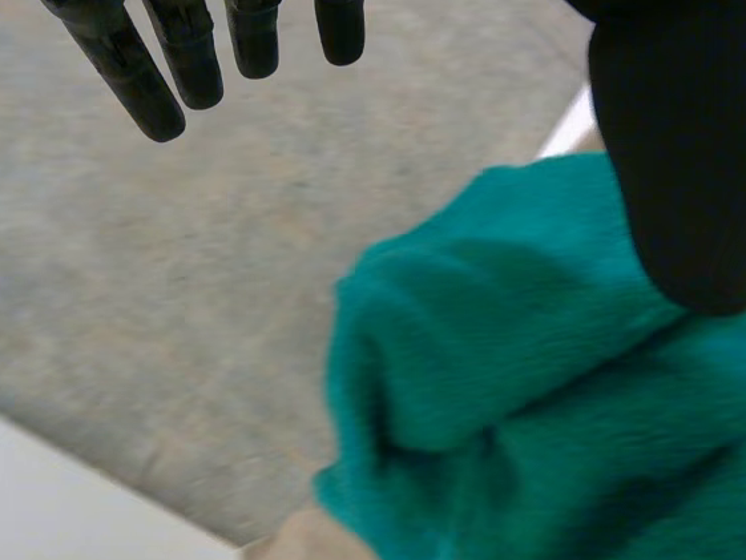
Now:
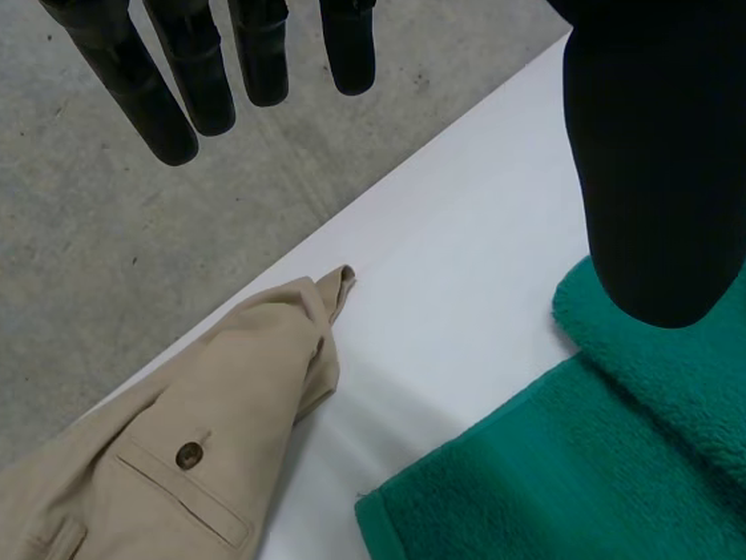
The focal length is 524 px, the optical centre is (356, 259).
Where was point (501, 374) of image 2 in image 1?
out of view
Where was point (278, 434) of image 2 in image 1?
out of view
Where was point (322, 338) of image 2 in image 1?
out of view
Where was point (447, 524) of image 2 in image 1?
out of view
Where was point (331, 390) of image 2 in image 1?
out of view
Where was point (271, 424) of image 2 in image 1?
out of view
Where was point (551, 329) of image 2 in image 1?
out of view
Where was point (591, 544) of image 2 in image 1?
out of view
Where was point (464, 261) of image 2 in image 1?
out of view
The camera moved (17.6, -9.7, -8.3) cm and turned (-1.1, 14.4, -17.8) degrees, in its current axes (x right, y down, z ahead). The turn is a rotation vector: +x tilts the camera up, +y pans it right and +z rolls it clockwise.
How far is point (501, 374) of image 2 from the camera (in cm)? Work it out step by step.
Same point in image 1: out of view, so can't triangulate
Depth ≈ 28.4 cm
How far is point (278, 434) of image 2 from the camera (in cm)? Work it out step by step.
Same point in image 1: out of view, so can't triangulate
Depth ≈ 29.3 cm
